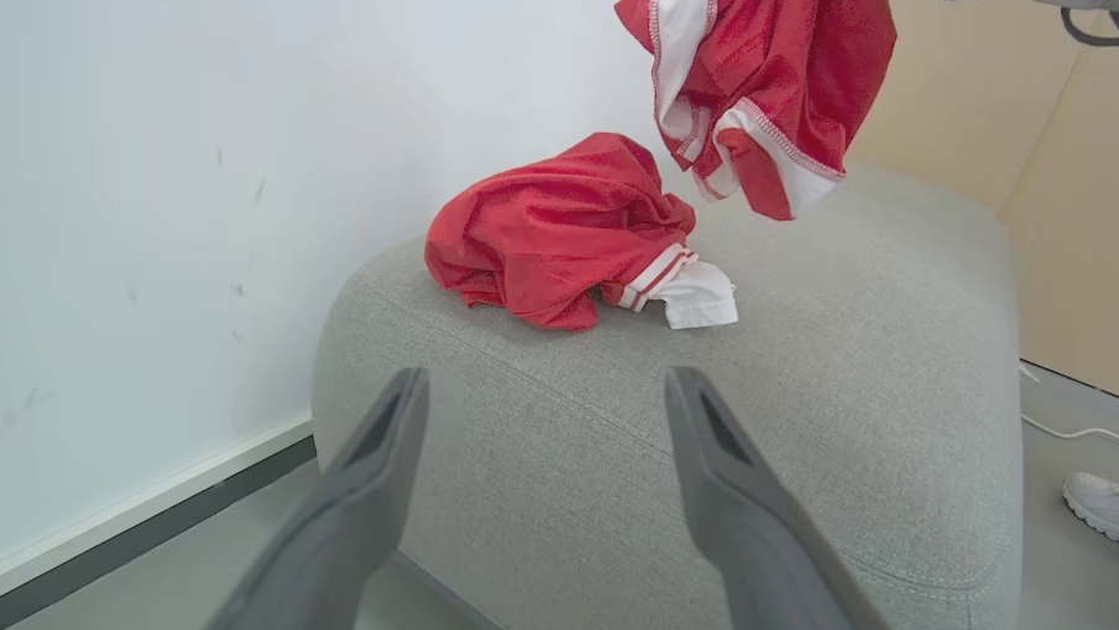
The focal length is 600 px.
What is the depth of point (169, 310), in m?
0.524
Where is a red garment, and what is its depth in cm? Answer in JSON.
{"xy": [567, 226], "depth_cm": 41.1}
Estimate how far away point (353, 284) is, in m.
0.504
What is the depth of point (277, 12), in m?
0.496
